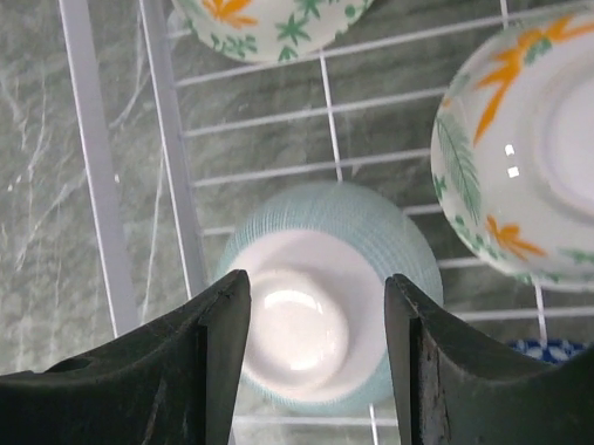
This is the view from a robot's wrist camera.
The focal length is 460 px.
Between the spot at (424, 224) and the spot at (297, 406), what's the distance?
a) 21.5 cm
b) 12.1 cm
b)
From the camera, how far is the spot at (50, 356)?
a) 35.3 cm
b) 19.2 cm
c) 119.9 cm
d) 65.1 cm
a)
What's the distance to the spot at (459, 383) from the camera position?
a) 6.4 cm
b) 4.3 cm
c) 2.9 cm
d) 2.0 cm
a)
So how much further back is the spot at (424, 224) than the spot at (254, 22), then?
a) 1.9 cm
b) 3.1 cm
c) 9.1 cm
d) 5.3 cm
d)
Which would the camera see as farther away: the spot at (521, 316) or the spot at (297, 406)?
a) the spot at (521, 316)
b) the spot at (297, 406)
a)
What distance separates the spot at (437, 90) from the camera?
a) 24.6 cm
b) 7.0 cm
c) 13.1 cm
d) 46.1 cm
a)
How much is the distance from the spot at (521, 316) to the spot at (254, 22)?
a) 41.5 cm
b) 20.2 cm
b)
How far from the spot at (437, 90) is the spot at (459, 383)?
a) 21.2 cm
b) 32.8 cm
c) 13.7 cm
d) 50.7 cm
a)
